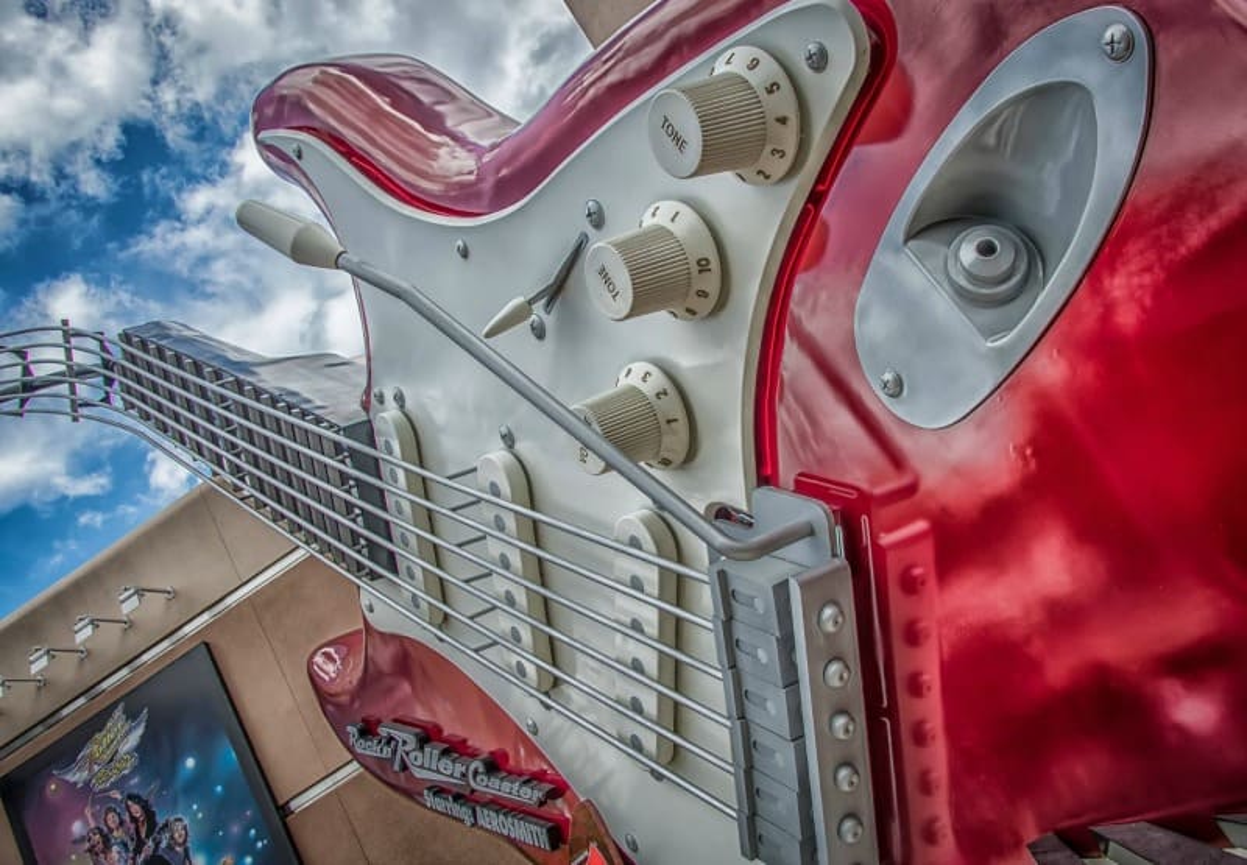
### What depth would a depth sensor at the camera report for the tone knob at 730,120? Report lengths in m.
It's roughly 3.53 metres from the lens.

### What depth would a depth sensor at the camera report for the guitar pickup at 649,627? Report lengths in m.
It's roughly 4.34 metres from the lens.

### What depth would a depth sensor at the camera report for the spot at 869,334? Report lengths in m.
It's roughly 3.52 metres from the lens.

